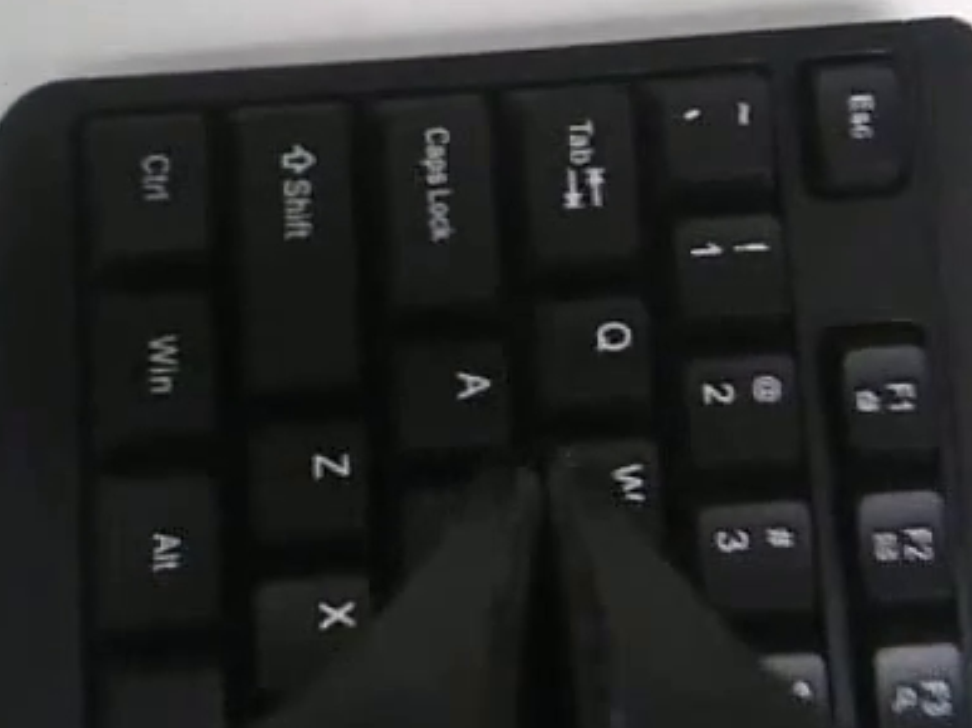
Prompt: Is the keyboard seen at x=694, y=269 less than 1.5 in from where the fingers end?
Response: No.

